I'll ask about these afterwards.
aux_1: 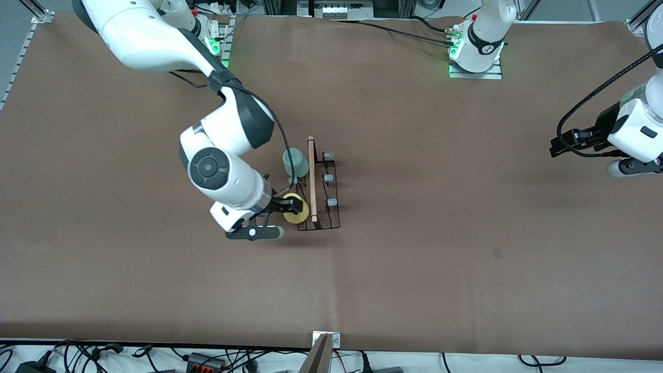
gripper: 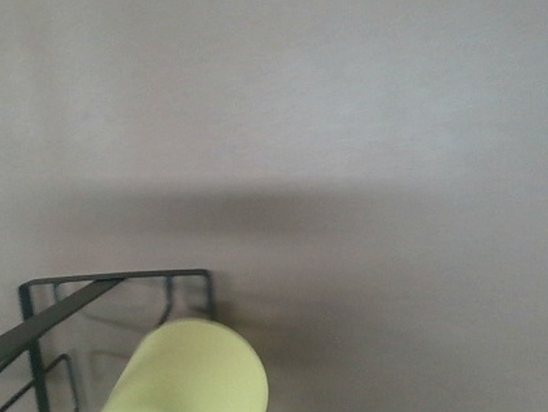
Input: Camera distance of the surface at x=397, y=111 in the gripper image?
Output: 12.5 inches
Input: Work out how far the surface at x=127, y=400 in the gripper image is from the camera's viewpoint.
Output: 7.8 inches
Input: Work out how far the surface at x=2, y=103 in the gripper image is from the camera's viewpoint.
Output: 13.1 inches
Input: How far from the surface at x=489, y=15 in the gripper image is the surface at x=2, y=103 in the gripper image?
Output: 11.8 inches
